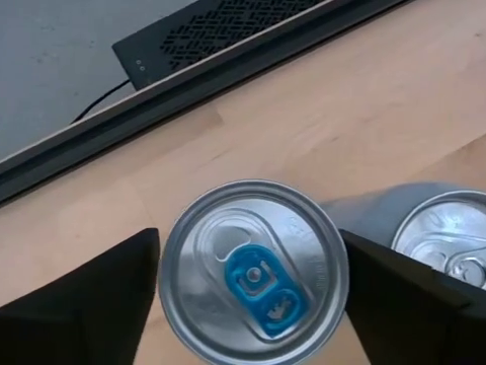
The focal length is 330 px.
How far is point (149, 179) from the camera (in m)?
0.228
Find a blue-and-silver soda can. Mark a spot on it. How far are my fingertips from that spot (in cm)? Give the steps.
Where the fingertips would meet: at (250, 243), depth ≈ 11.0 cm
Blue-and-silver soda can: at (254, 268), depth ≈ 8.9 cm
Ahead = object depth - fingertip depth = 8.9 - 11.0 = -2.1 cm
Right of the fingertips ≈ -0.1 cm
Down from the fingertips ≈ 0.3 cm
Straight-line distance = √(ahead² + right² + down²) = √((-2.1)² + (-0.1)² + 0.3²) = 2.1 cm
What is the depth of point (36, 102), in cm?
102.8
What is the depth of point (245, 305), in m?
0.087
